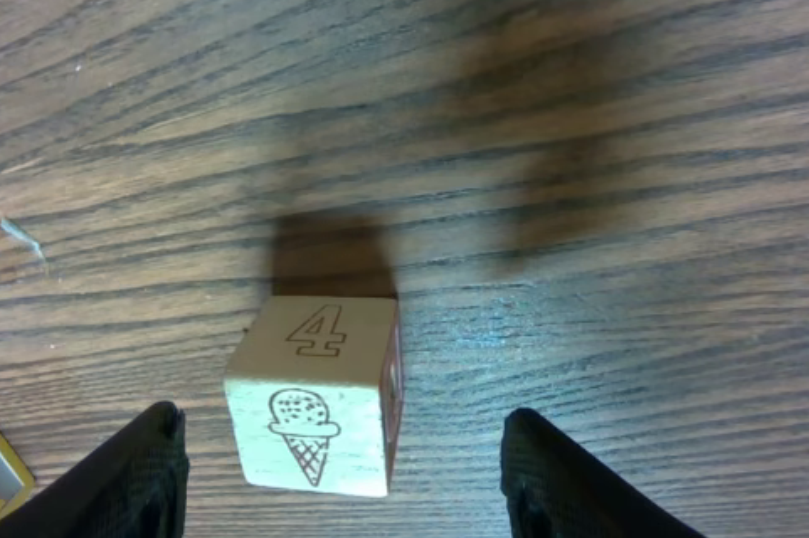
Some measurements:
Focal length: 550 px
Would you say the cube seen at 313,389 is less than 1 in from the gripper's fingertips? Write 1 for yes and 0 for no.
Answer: 1
